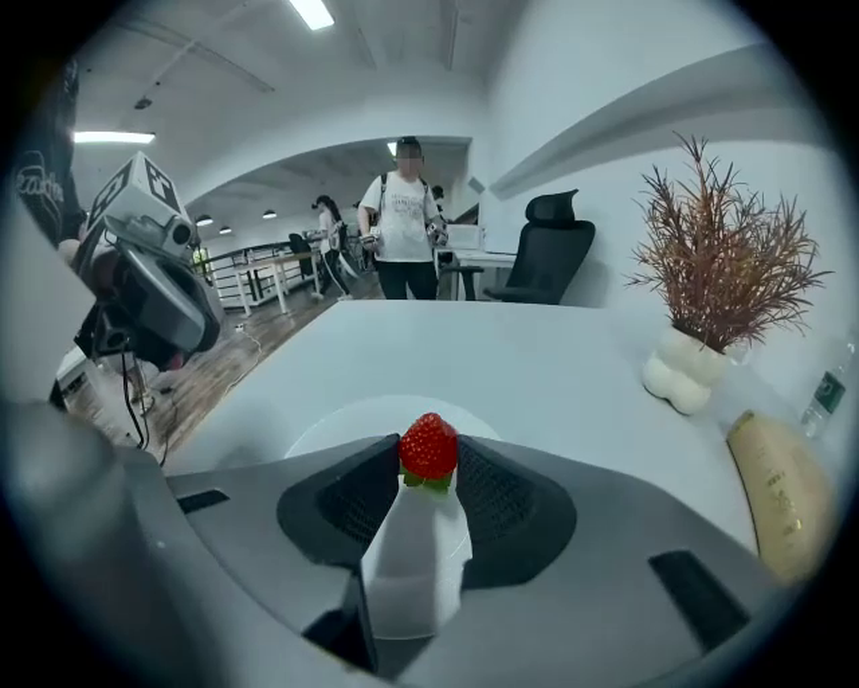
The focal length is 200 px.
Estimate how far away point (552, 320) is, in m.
0.348
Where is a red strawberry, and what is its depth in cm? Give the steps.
Location: (427, 445)
Endpoints: (428, 414), (428, 479)
Size in pixels = 479 - 414 = 65 px
True size ≈ 3.0 cm
Distance from the camera = focal length × true size / size in pixels = 200 × 3.0 / 65 = 9.2 cm
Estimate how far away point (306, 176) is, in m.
3.571
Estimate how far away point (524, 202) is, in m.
1.435
